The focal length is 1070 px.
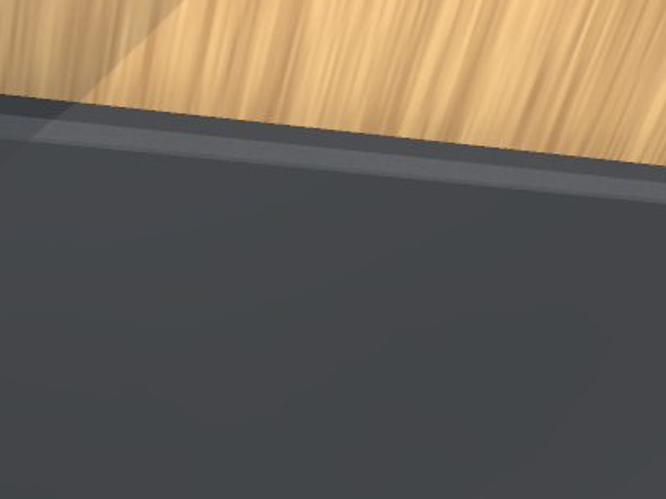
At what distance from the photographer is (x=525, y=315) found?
0.138 meters

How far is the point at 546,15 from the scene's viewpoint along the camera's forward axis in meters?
0.125

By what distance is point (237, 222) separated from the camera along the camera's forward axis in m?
0.119

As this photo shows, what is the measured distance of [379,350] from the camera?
135mm

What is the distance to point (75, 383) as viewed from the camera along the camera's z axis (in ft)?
0.411

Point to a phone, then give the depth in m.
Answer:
[269,360], 0.131 m

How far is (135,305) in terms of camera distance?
0.121 metres

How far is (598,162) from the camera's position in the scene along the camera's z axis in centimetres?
13.5

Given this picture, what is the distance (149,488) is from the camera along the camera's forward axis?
0.138 metres
